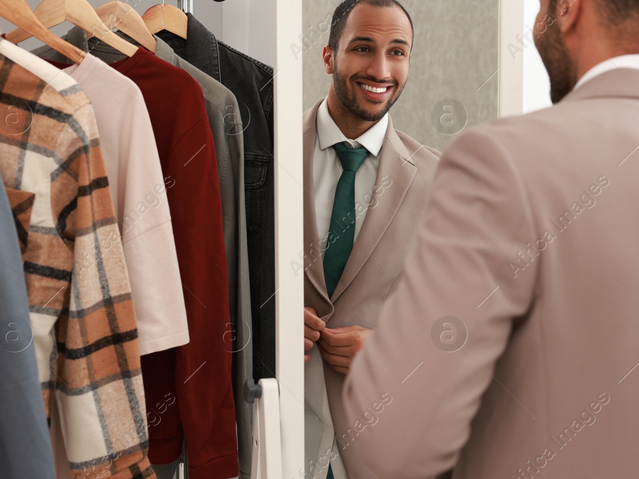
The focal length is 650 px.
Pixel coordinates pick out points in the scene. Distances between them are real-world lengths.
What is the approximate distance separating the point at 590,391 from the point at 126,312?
0.66 meters

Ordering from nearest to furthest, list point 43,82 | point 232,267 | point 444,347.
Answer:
point 444,347
point 43,82
point 232,267

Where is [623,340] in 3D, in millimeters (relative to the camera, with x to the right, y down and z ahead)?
(284, 94, 599)

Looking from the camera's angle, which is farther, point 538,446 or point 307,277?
point 307,277

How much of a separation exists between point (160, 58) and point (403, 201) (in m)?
0.53

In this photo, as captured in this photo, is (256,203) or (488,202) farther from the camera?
(256,203)

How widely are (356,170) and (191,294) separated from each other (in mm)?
362

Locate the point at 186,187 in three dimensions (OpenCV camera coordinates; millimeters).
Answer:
(-227, -90, 1112)

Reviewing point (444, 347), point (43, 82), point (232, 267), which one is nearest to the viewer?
point (444, 347)

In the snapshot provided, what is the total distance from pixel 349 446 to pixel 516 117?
590 millimetres

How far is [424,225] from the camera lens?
0.61 m

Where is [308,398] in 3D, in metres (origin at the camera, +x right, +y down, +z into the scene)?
(-0.02, 0.25, 1.03)

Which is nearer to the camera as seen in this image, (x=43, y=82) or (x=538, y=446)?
(x=538, y=446)

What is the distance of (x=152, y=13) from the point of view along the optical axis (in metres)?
1.30

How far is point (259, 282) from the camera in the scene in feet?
4.07

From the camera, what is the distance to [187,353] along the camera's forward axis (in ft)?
3.61

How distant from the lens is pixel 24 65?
95 centimetres

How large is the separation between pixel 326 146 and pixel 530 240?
1.56ft

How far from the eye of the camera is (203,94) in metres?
1.16

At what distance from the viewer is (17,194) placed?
3.06 feet

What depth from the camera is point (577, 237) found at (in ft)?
1.94

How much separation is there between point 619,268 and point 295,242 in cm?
51

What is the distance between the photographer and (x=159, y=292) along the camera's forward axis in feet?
3.41
